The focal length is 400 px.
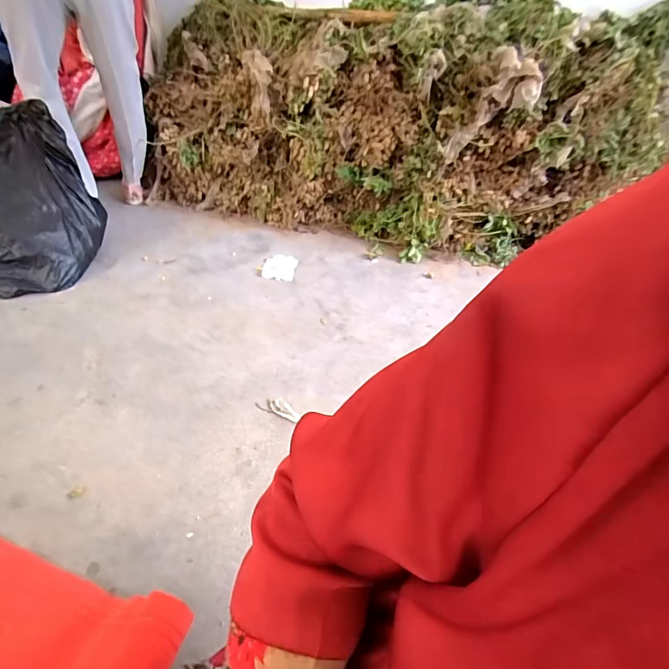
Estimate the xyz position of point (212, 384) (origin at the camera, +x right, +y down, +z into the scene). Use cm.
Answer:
(-30.7, 12.6, 96.8)

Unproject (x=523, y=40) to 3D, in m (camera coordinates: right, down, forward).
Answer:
(0.647, -1.027, 1.558)

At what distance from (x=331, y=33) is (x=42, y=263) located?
1.335 metres

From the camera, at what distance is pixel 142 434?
0.846 m

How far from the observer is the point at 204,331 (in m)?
1.112

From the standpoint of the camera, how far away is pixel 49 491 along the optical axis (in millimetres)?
711

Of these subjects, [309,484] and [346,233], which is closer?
[309,484]

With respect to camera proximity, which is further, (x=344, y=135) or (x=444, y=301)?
(x=344, y=135)

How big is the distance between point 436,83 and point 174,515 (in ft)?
5.312

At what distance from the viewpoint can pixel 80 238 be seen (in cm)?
124.7

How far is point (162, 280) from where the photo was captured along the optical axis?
1.272 m

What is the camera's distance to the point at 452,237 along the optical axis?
66.07 inches

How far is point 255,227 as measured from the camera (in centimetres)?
169.1

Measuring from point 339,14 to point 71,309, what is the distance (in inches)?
59.51

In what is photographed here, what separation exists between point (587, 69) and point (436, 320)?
113.2cm

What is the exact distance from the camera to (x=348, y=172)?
1640 millimetres

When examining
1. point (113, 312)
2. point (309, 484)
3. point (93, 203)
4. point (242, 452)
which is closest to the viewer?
point (309, 484)

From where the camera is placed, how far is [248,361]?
3.442ft

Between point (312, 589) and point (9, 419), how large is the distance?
0.923 meters

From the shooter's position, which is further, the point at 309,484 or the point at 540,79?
the point at 540,79

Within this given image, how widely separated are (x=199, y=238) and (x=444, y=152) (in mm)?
972

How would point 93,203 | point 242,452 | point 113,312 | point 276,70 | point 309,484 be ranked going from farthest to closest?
point 276,70
point 93,203
point 113,312
point 242,452
point 309,484

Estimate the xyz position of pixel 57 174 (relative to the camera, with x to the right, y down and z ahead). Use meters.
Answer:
(-0.888, -0.508, 1.231)
